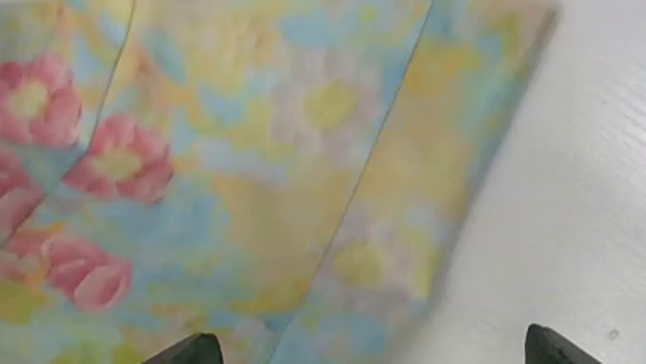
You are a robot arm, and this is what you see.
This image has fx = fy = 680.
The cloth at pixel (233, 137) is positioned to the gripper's left.
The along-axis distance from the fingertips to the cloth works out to 16.3cm.
